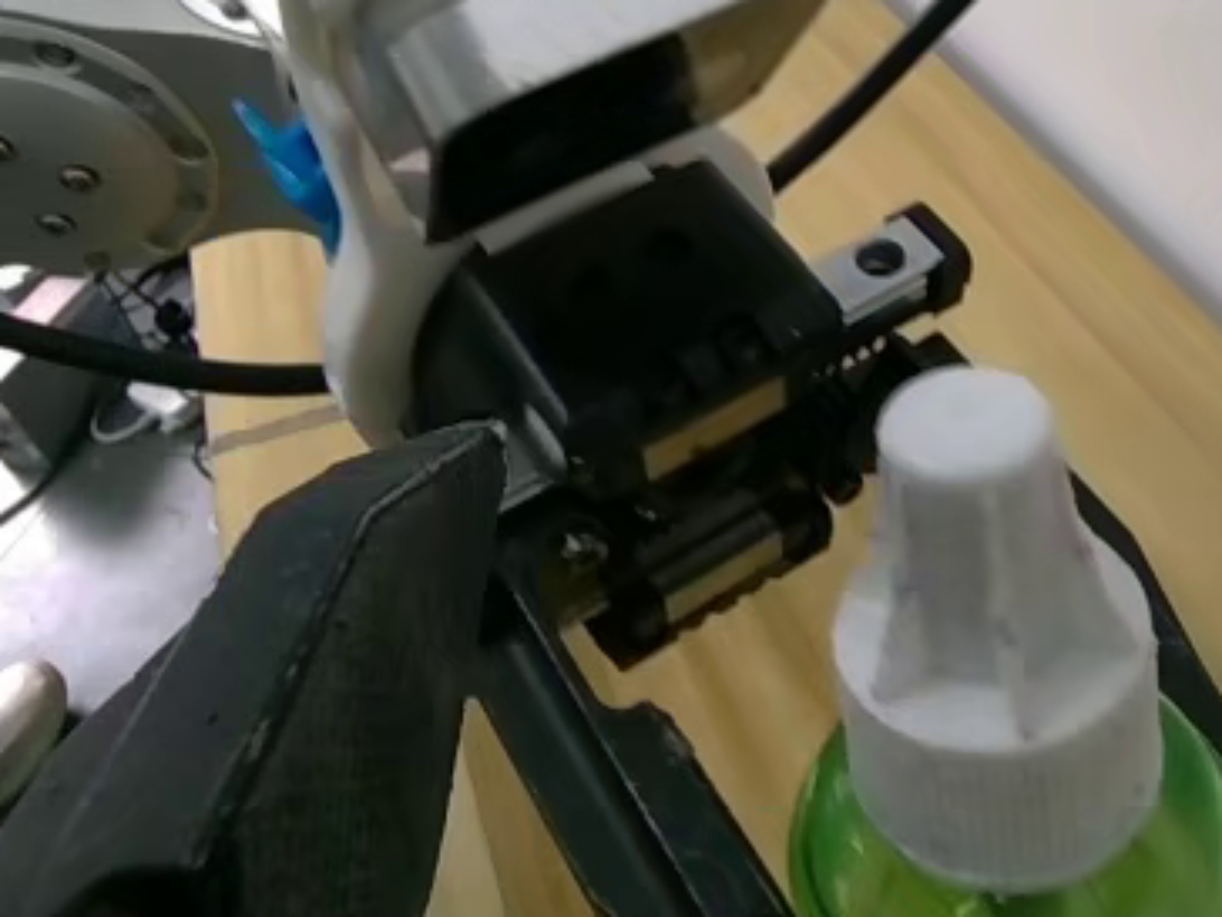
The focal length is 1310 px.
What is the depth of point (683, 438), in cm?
14.8
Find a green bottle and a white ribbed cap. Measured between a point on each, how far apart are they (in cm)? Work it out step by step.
Green bottle: at (1022, 868), depth ≈ 11.1 cm
White ribbed cap: at (992, 639), depth ≈ 10.4 cm
Offset in the image plane ≈ 2.2 cm
Depth offset = 11.1 - 10.4 = 0.7 cm
Distance = sqrt(offset in the image plane^2 + depth offset^2) = sqrt(2.2^2 + 0.7^2) = 2.3 cm
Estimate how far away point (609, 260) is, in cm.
15.4
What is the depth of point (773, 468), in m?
0.165
